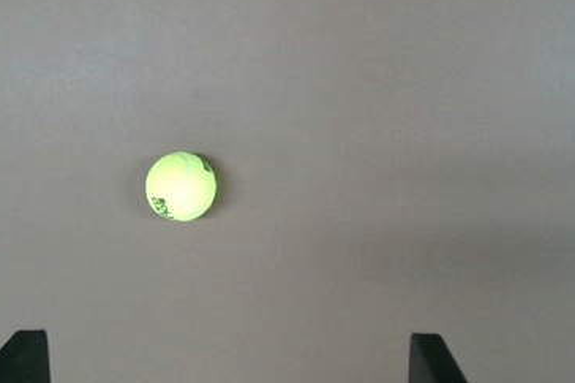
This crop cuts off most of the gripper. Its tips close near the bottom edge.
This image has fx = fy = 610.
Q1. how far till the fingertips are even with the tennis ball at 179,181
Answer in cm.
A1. Around 42 cm

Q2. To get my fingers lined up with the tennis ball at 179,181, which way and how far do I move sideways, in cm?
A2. Left 7 cm

